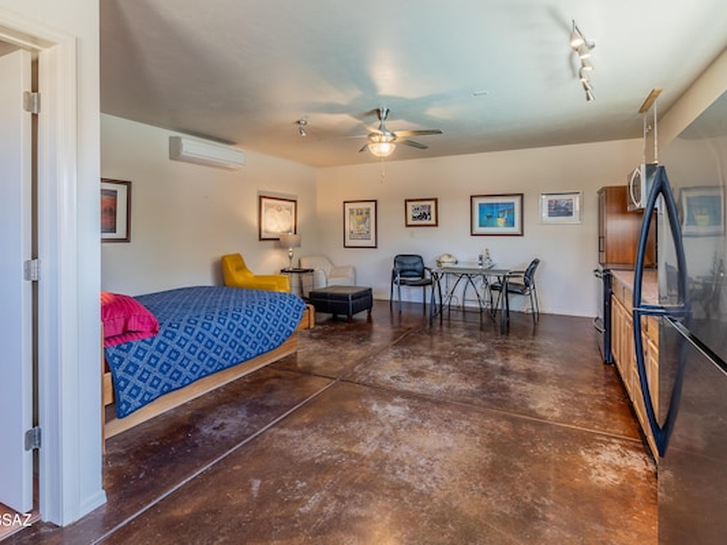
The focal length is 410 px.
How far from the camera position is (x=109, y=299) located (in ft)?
8.98

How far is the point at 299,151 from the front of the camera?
6.44 meters

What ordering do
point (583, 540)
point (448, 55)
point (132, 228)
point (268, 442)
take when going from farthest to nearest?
point (132, 228) → point (448, 55) → point (268, 442) → point (583, 540)

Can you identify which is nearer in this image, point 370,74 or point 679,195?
point 679,195

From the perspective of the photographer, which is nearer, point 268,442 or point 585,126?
point 268,442

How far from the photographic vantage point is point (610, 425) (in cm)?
269

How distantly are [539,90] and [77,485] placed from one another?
4434 mm

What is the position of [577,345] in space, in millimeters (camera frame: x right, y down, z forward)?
(2399, 819, 4594)

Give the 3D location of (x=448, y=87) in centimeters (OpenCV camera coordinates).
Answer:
(77, -169, 373)

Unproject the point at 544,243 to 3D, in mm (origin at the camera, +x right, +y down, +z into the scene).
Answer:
(2835, -459, 6400)

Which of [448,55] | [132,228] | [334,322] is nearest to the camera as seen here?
[448,55]

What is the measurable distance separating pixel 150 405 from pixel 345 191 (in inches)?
228

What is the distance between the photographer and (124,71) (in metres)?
3.31

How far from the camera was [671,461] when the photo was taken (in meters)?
1.18

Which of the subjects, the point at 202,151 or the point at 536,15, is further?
the point at 202,151

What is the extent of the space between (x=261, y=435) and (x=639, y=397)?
240 centimetres

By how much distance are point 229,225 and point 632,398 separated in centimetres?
528

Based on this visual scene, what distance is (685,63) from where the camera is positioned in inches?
128

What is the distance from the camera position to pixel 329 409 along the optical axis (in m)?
2.94

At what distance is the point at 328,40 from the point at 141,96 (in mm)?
2198

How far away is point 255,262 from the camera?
6565 mm

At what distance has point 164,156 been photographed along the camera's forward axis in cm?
509

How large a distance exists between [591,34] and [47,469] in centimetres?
398
